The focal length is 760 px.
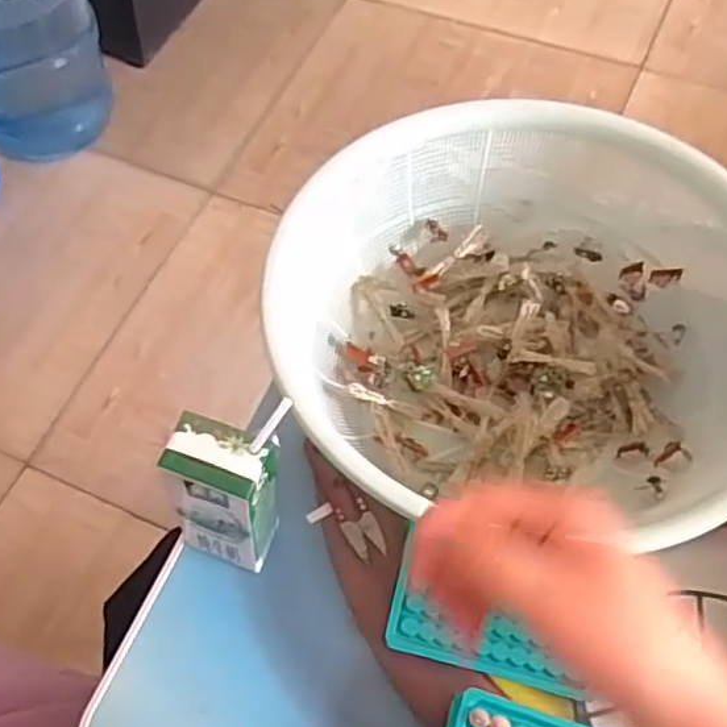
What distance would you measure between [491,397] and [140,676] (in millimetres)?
315

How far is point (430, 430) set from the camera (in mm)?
556

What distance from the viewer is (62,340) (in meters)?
1.177

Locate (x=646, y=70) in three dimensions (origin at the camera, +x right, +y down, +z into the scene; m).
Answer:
(0.511, -0.530, 1.593)

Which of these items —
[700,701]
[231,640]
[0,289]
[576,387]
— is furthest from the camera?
[0,289]

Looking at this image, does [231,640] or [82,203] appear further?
[82,203]

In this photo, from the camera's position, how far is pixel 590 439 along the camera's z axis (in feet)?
1.845

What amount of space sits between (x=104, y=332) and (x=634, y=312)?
2.826 ft

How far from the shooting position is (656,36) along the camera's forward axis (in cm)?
164.9

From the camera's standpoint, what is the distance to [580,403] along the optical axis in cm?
56.6

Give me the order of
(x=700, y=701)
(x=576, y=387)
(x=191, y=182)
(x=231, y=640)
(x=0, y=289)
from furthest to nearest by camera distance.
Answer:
(x=191, y=182)
(x=0, y=289)
(x=576, y=387)
(x=231, y=640)
(x=700, y=701)

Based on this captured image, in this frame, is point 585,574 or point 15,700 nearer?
point 585,574

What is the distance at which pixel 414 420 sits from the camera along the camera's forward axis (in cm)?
56.0

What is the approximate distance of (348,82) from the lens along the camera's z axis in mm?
1559

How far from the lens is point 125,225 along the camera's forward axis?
51.14 inches

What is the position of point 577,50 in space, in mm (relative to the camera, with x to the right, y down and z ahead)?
(395, -584, 1624)

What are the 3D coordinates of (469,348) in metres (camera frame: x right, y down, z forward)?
(0.073, -0.008, 0.564)

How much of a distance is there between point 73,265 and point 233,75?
1.767 feet

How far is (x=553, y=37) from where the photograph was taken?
64.40 inches

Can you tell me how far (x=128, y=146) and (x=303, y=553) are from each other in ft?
3.613

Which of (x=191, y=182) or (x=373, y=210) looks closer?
(x=373, y=210)

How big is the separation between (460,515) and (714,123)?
4.718 ft

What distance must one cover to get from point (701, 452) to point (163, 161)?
1131mm
